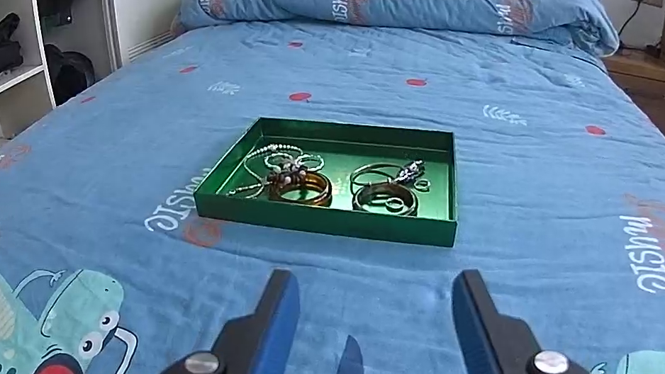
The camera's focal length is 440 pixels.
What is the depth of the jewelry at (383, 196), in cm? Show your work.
Real size ≈ 7.6 cm
Edges: (354, 193), (417, 200)
Apparent size = √((417 - 354)² + (200 - 193)²) = 63 px
Distance from the camera = focal length · real size / apparent size = 440 · 7.6 / 63 = 53.1 cm
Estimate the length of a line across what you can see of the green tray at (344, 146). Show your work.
Real size ≈ 31.2 cm
Edges: (213, 168), (455, 190)
Apparent size = √((455 - 213)² + (190 - 168)²) = 243 px
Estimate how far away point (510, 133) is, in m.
0.716
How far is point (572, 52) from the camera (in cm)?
128.3
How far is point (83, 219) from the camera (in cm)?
47.1
